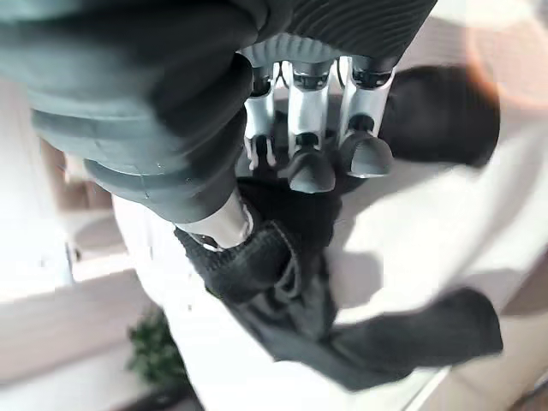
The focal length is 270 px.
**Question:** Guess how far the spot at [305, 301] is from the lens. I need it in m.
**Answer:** 0.274 m

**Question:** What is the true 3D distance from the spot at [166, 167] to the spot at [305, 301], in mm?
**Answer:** 241 mm

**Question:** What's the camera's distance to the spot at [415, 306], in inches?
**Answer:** 11.3 in

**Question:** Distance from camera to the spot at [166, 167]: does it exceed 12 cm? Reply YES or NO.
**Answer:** NO

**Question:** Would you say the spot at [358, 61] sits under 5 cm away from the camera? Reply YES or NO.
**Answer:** NO

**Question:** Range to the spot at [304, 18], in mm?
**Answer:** 72 mm

